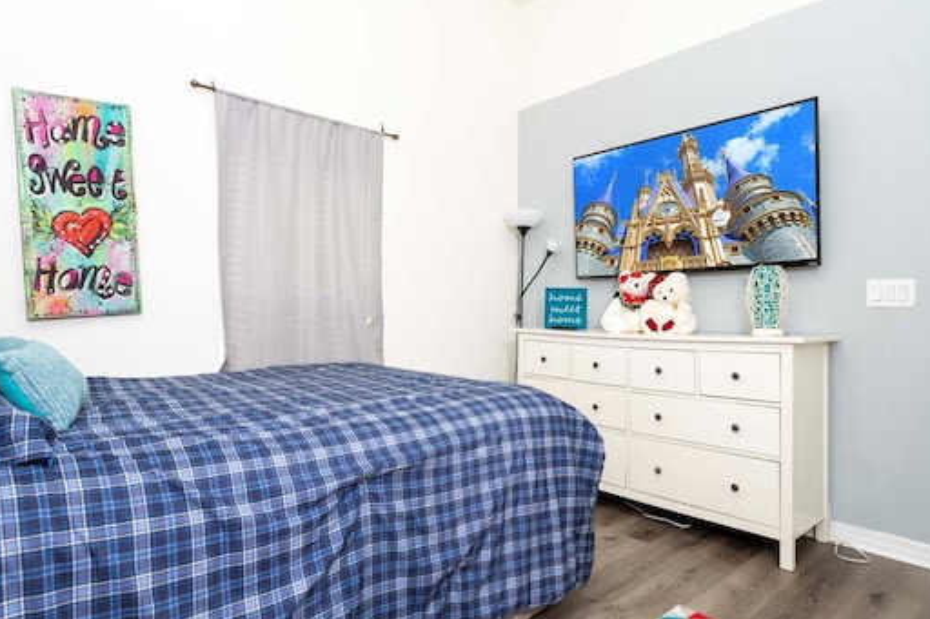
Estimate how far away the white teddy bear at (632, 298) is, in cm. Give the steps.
Edge pixels: (639, 271), (619, 333)
Real size ~ 33.4 cm
Size in the image = sqrt((639 - 619)**2 + (333 - 271)**2) = 65 px
Focal length ~ 560 px
Distance = focal length * real size / size in the image = 560 * 33.4 / 65 = 287.8 cm
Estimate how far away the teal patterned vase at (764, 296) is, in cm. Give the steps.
Edge pixels: (767, 265), (767, 336)
Real size ~ 30.4 cm
Size in the image = 336 - 265 = 71 px
Distance = focal length * real size / size in the image = 560 * 30.4 / 71 = 239.8 cm
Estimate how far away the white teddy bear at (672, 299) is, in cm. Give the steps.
Edge pixels: (668, 272), (668, 334)
Real size ~ 30.0 cm
Size in the image = 334 - 272 = 62 px
Distance = focal length * real size / size in the image = 560 * 30.0 / 62 = 271.0 cm
